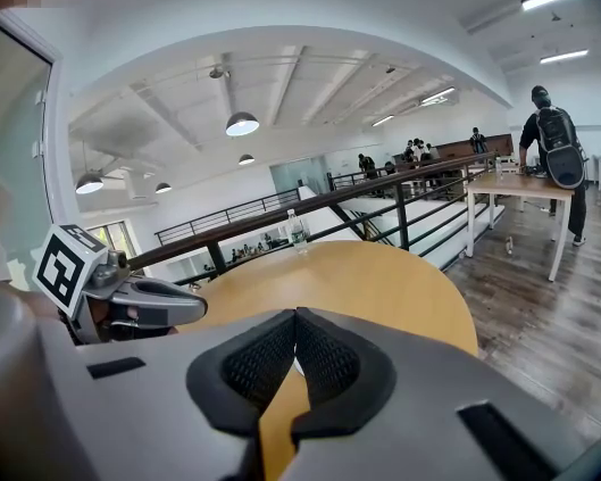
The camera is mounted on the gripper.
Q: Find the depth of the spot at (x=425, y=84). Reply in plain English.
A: In camera coordinates, the spot at (x=425, y=84) has a depth of 3.37 metres.
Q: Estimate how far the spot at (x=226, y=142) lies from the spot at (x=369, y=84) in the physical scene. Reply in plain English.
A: Measured in 3D, the distance from the spot at (x=369, y=84) to the spot at (x=226, y=142) is 5.20 metres.
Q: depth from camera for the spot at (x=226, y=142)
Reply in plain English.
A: The distance from the camera to the spot at (x=226, y=142) is 5.40 metres.
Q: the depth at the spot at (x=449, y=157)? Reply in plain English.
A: From the lens, the spot at (x=449, y=157) is about 4.28 metres away.
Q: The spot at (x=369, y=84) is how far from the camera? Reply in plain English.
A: The camera sees the spot at (x=369, y=84) at a depth of 3.68 metres.
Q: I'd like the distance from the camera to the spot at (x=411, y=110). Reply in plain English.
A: The photo places the spot at (x=411, y=110) at a depth of 4.60 metres.
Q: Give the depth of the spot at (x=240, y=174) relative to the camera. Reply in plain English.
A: The camera is separated from the spot at (x=240, y=174) by 5.94 metres.
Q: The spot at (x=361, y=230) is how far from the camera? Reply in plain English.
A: The spot at (x=361, y=230) sits 5.71 metres from the camera.
